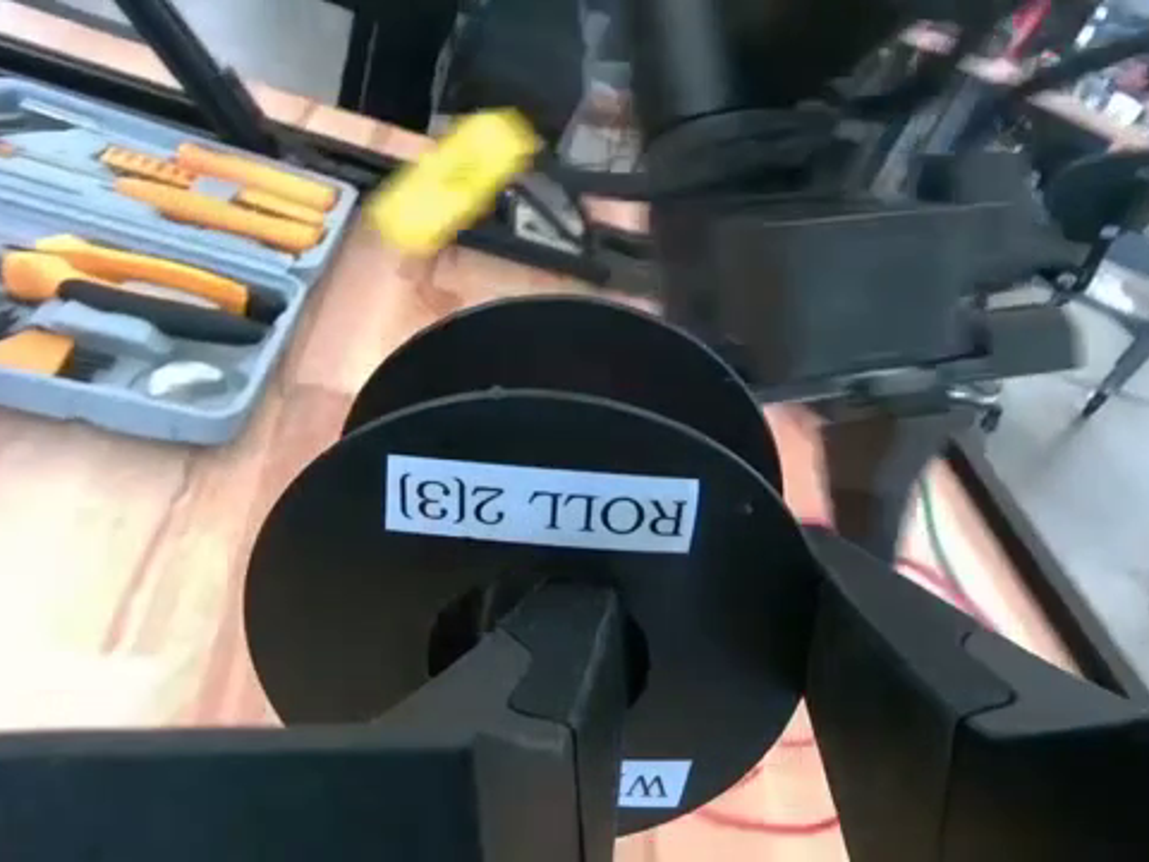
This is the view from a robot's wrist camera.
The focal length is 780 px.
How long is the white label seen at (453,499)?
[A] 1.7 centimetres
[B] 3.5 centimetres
B
